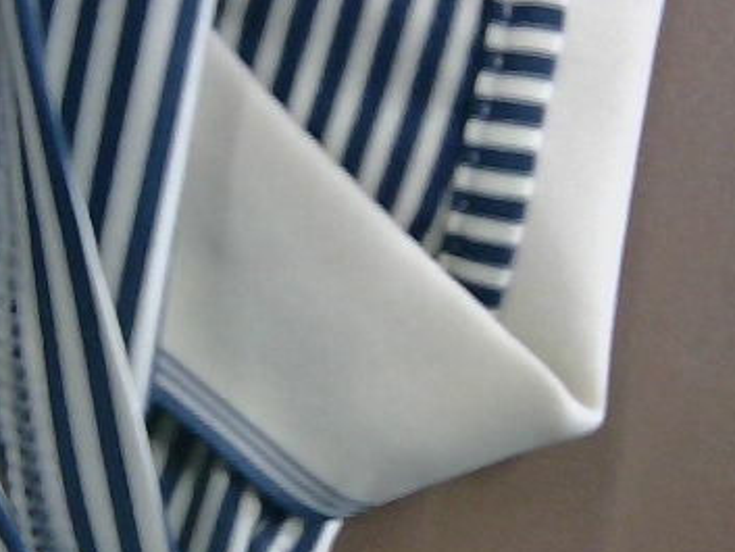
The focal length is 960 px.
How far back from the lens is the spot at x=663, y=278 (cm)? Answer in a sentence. The distance between the lens and the spot at x=663, y=278 is 16.1cm.
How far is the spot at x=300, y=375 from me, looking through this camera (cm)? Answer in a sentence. From the lens, the spot at x=300, y=375 is about 13.2cm away.
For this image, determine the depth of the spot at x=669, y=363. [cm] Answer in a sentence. The spot at x=669, y=363 lies at roughly 16.3cm from the camera.
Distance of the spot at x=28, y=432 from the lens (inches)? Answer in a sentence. The distance from the camera to the spot at x=28, y=432 is 4.7in.
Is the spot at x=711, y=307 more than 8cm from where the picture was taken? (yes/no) Yes
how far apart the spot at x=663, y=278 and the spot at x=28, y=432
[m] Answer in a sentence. A string stretched from the spot at x=663, y=278 to the spot at x=28, y=432 would measure 0.102m.
